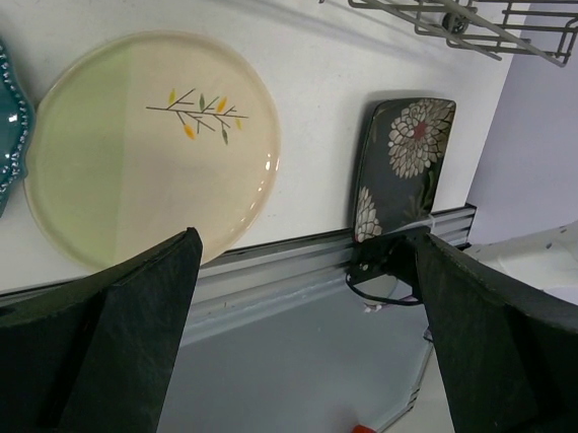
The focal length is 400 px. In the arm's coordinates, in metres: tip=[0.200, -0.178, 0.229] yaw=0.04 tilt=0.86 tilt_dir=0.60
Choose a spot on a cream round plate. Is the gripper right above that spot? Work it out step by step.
Cream round plate: pixel (156, 141)
Where the gripper would land: (110, 121)
Error right in the image ≈ 0.030 m
Error up in the image ≈ -0.023 m
Image right, in the arm's axes = (cos(yaw), sin(yaw)) = (cos(0.04), sin(0.04)) = (0.999, 0.040)
Image up, in the arm's axes = (-sin(yaw), cos(yaw)) = (-0.040, 0.999)
Move = error right × image right + error up × image up = 0.030 × (0.999, 0.040) + (-0.023) × (-0.040, 0.999) = (0.031, -0.022) m
New position = tip + move = (0.200, -0.178) + (0.031, -0.022) = (0.231, -0.200) m
Length of the move = √(0.031² + (-0.022)²) = 0.038 m
Lined up (within 0.02 m)? 0.038 ≥ 0.02, so no
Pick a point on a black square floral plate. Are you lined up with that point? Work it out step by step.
Black square floral plate: pixel (409, 129)
Where the gripper would land: (110, 121)
Error right in the image ≈ 0.373 m
Error up in the image ≈ -0.084 m
Image right, in the arm's axes = (cos(yaw), sin(yaw)) = (cos(0.04), sin(0.04)) = (0.999, 0.040)
Image up, in the arm's axes = (-sin(yaw), cos(yaw)) = (-0.040, 0.999)
Move = error right × image right + error up × image up = 0.373 × (0.999, 0.040) + (-0.084) × (-0.040, 0.999) = (0.376, -0.069) m
New position = tip + move = (0.200, -0.178) + (0.376, -0.069) = (0.576, -0.247) m
Length of the move = √(0.376² + (-0.069)²) = 0.382 m
Lined up (within 0.02 m)? 0.382 ≥ 0.02, so no
